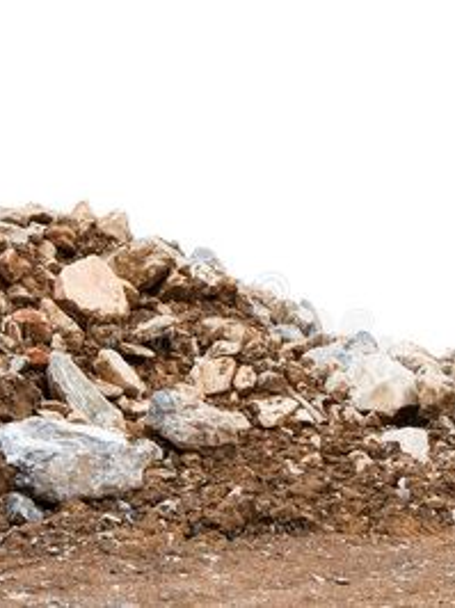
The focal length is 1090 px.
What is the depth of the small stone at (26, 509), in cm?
857.0
